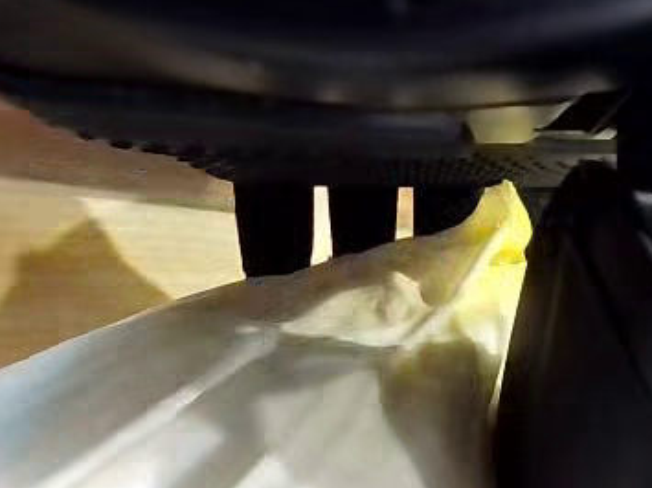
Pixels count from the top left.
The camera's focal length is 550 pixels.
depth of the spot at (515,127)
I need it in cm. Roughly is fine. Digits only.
6
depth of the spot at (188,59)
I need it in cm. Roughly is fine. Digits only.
5
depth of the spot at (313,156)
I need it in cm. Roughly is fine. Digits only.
7
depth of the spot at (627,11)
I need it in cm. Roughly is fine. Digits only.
4
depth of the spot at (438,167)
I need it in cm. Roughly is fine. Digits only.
8
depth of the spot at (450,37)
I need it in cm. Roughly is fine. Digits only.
4
